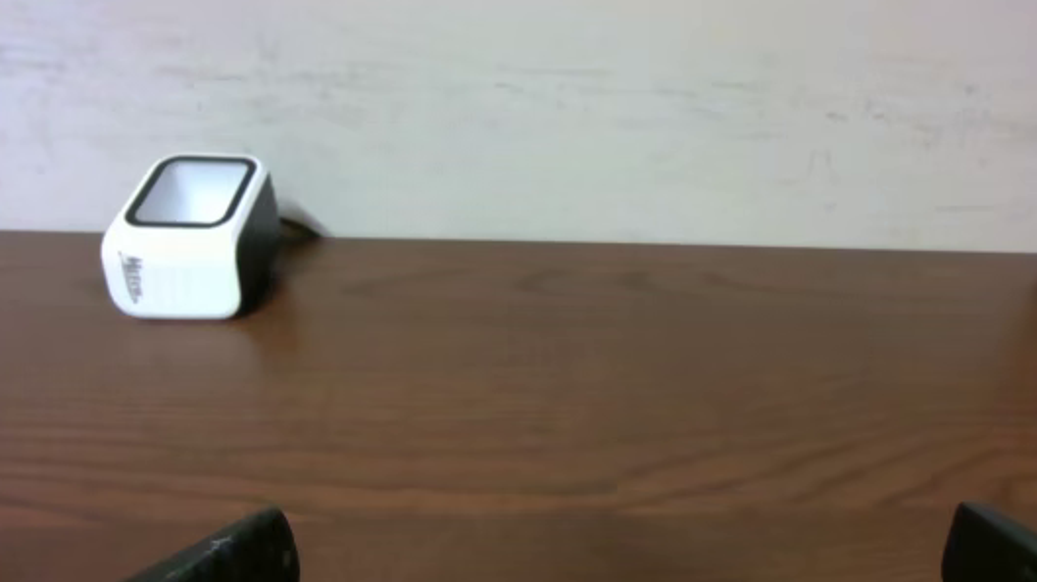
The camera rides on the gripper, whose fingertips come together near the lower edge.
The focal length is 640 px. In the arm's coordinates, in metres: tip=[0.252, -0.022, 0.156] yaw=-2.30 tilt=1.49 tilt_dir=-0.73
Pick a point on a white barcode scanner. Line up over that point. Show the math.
White barcode scanner: pixel (189, 253)
Spot straight below the gripper: below the picture
Gap right in the picture ≈ -0.276 m
Gap up in the picture ≈ 0.317 m
Picture right, in the arm's axes = (cos(yaw), sin(yaw)) = (cos(-2.30), sin(-2.30)) = (-0.666, -0.746)
Picture up, in the arm's axes = (-sin(yaw), cos(yaw)) = (0.746, -0.666)
Move = gap right · picture right + gap up · picture up = -0.276 · (-0.666, -0.746) + 0.317 · (0.746, -0.666) = (0.420, -0.005) m
Target = tip + move = (0.252, -0.022) + (0.420, -0.005) = (0.672, -0.027) m
Length of the move = √(0.420² + (-0.005)²) = 0.420 m
Lined up to begin with (within 0.02 m)? 0.420 ≥ 0.02, so no
